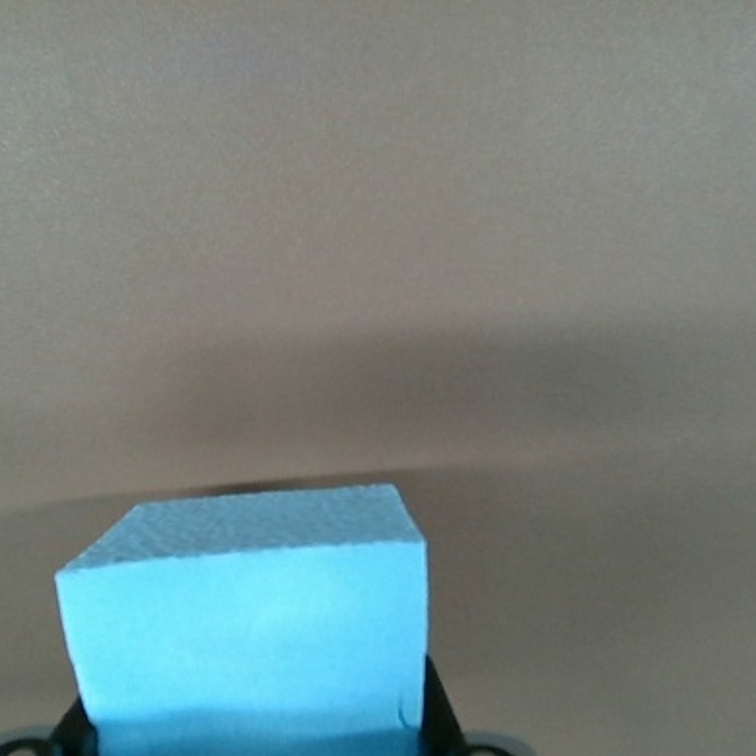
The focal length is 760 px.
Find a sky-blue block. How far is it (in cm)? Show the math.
Location: (249, 628)
Endpoints: (78, 683), (422, 683)
Apparent size = 422 − 78 = 344 px
Actual size ≈ 6.1 cm
Distance from the camera = focal length × actual size / apparent size = 760 × 6.1 / 344 = 13.5 cm
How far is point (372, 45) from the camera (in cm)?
19.3
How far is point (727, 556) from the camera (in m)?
0.232
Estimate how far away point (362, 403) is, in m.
0.212
